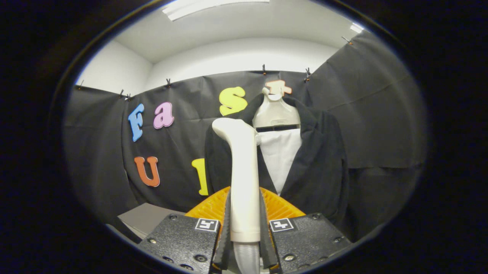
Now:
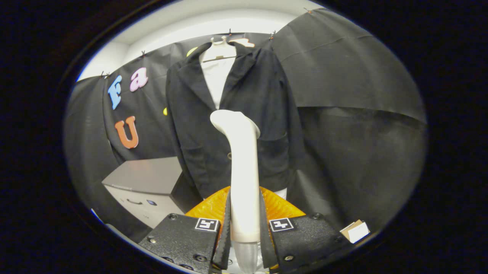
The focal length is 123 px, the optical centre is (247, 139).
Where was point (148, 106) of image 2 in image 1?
[174, 151]
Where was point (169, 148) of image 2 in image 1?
[196, 198]
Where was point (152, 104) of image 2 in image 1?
[178, 151]
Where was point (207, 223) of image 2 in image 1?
on the gripper
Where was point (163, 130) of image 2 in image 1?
[189, 181]
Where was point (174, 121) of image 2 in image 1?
hidden
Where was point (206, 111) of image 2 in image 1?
hidden
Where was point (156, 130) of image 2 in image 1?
[182, 179]
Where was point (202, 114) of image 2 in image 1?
hidden
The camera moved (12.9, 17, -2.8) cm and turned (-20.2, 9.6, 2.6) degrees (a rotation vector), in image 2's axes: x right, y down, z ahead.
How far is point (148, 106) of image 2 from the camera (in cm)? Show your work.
In image 1: (174, 151)
Lens distortion: too large to triangulate
Depth ≈ 68.7 cm
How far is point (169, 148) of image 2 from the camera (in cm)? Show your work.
In image 1: (196, 198)
Lens distortion: too large to triangulate
Depth ≈ 82.6 cm
